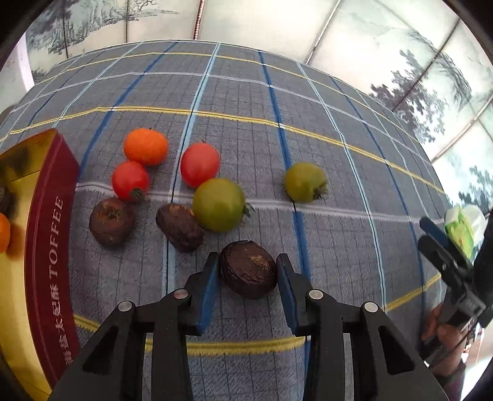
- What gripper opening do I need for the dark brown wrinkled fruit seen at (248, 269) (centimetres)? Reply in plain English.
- A grasp on the dark brown wrinkled fruit seen at (248, 269) requires a jaw opening of about 3.9 centimetres.
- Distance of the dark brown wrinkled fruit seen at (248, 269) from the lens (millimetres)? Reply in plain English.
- The dark brown wrinkled fruit seen at (248, 269) is at a depth of 104 millimetres.
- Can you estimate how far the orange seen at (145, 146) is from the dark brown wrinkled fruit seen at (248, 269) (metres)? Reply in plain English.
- A string stretched from the dark brown wrinkled fruit seen at (248, 269) to the orange seen at (145, 146) would measure 0.112 metres.
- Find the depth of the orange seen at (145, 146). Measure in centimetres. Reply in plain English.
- Seen from the camera, the orange seen at (145, 146) lies at a depth of 12.1 centimetres.
